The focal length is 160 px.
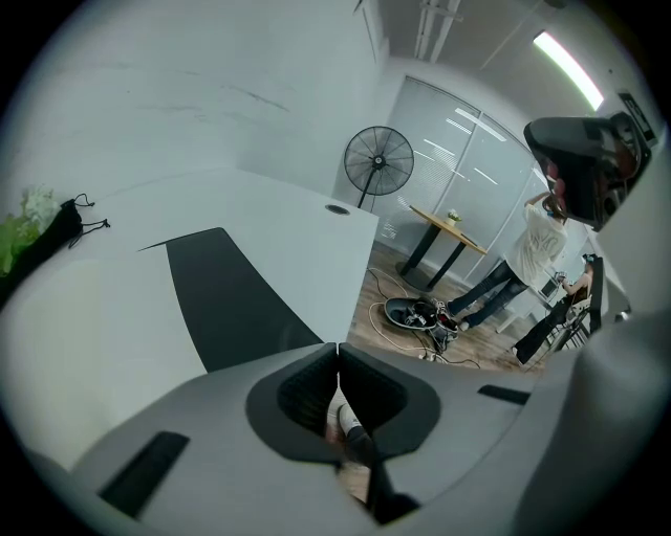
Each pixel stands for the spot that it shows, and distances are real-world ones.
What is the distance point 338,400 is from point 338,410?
53 millimetres

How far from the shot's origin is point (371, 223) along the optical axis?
15.81 inches

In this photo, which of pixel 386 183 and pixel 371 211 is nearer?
pixel 386 183

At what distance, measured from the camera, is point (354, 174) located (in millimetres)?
1672

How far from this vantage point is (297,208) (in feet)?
1.069

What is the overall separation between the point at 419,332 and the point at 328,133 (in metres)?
1.805

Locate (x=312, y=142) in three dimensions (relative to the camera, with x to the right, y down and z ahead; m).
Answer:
(-0.159, -0.870, 0.927)

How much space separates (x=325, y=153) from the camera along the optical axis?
117.6 centimetres

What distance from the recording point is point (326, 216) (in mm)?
338

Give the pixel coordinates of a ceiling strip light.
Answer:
[566,66]

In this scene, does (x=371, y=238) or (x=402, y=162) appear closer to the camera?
(x=371, y=238)

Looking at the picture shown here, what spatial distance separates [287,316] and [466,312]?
2284mm

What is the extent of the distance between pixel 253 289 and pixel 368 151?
195.7 centimetres

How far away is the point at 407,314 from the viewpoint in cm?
120.1

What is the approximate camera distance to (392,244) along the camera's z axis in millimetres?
2419

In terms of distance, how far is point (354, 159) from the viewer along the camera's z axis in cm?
157.5

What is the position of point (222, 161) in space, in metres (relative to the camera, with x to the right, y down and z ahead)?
(-0.417, -0.393, 0.446)

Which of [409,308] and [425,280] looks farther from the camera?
[425,280]
